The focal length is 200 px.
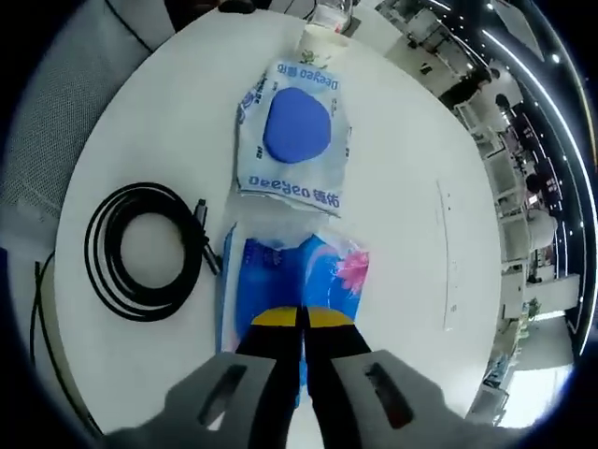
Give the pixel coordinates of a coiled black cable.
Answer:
(142, 251)

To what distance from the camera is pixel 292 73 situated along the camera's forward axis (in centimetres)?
21.6

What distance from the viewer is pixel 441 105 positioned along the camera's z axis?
534 mm

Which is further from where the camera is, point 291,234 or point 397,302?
point 397,302

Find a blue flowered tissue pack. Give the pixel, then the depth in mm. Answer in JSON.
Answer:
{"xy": [294, 285], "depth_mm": 120}

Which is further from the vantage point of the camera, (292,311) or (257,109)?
(257,109)

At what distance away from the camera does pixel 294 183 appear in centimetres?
18.1

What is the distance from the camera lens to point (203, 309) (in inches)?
5.42

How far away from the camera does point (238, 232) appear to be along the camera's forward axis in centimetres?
16.5

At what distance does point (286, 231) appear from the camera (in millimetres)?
182

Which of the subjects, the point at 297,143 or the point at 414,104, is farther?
the point at 414,104

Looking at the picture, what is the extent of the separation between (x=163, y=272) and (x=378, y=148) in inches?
12.12

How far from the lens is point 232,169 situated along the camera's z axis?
0.18 metres

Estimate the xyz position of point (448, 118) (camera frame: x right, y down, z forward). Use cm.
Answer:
(54.0, -37.9, 51.2)

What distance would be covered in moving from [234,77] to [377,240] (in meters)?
0.28

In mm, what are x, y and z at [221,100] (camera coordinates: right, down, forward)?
(-96, -142, 189)

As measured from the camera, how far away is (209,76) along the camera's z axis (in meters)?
0.19

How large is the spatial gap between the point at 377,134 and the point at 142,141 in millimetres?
321

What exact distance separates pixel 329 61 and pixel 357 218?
225 mm
